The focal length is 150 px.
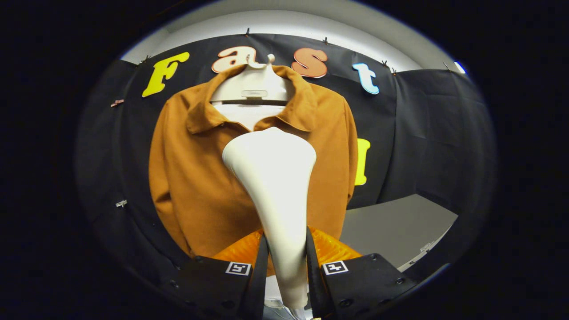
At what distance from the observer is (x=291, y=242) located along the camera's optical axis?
10.7cm

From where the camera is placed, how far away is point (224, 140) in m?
0.217

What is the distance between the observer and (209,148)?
21.8 cm

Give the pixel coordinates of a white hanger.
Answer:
(253, 86)

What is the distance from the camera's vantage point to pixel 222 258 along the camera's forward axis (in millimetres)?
76

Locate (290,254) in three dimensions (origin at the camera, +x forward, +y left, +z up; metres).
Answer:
(0.103, -0.002, -0.087)

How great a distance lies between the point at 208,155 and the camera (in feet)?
0.723

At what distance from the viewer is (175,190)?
0.208 metres

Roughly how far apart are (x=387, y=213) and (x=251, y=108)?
20.96 inches

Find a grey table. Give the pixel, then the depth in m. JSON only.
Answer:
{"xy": [395, 226], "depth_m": 0.315}

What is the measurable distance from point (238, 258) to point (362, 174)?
2.951 feet

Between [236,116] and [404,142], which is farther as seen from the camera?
[404,142]

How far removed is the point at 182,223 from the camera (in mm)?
217

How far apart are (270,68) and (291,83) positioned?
6.5cm

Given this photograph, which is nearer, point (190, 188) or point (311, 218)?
point (190, 188)

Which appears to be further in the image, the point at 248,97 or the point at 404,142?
the point at 404,142

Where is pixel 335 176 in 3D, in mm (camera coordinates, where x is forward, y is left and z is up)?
(270, -91, -22)

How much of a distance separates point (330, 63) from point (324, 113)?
2.219 ft

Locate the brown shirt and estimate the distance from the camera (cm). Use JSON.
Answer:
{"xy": [195, 178], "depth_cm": 21.9}

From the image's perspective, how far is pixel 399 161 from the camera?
2.647ft

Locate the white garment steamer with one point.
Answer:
(275, 186)
